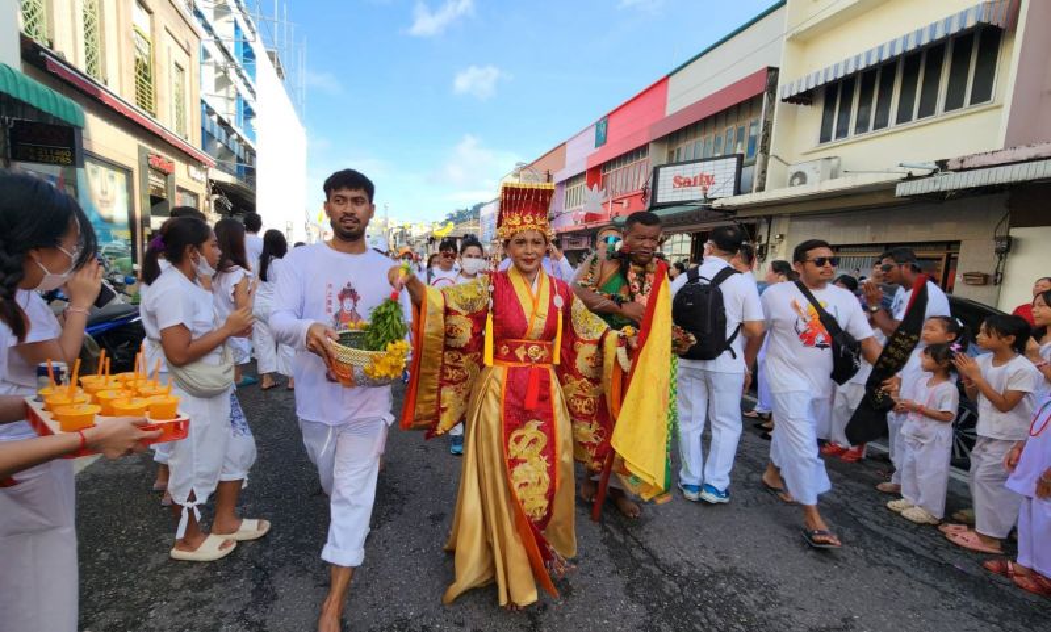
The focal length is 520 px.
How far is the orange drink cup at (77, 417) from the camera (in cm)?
139.4
